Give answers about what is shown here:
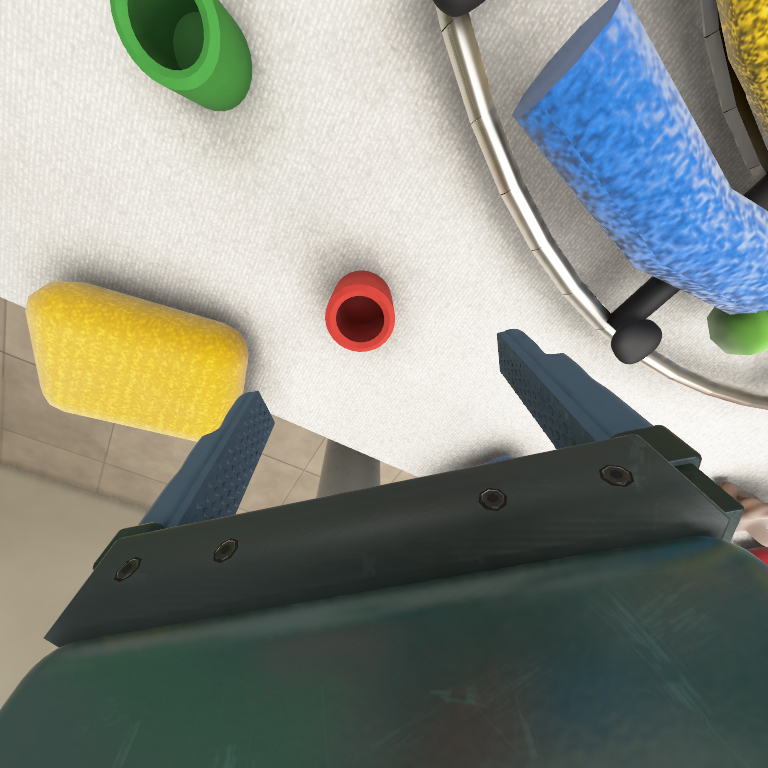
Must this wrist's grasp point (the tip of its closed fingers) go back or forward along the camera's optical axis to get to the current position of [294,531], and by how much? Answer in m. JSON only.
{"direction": "back", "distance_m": 0.091}

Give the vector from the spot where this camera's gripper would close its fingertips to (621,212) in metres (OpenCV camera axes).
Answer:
(0.135, -0.094, 0.029)

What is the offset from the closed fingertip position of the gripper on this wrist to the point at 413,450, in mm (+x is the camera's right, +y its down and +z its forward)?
(36, 77, 220)

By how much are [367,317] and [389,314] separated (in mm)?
51

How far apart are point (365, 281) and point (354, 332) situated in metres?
0.044

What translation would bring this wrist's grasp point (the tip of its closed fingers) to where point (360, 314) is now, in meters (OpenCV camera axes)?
(-0.018, -0.059, 0.131)

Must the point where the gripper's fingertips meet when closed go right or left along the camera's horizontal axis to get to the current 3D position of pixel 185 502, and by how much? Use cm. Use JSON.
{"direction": "left", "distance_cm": 5.6}

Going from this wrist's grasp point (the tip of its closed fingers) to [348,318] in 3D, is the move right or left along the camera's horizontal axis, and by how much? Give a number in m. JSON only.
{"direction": "left", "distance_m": 0.028}

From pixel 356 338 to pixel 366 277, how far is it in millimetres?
47

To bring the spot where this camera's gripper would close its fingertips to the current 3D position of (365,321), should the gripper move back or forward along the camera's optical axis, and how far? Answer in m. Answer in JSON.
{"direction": "forward", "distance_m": 0.134}

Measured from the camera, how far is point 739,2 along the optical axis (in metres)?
0.156

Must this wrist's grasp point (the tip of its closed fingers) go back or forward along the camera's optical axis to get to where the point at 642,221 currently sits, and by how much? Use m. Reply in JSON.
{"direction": "forward", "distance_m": 0.029}

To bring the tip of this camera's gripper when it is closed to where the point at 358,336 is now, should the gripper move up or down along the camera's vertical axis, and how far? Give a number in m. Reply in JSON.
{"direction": "up", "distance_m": 0.036}

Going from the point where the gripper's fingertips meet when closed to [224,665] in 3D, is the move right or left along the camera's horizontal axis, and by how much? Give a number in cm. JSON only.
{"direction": "left", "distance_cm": 1.9}

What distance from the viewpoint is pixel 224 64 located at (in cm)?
17.8

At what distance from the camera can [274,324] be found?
0.966 ft

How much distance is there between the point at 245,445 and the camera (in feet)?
0.432

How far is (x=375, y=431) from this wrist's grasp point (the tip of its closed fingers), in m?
0.212

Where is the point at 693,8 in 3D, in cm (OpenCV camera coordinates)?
(19.0, -23.1, 20.1)

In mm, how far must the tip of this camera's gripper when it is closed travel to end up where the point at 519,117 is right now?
155
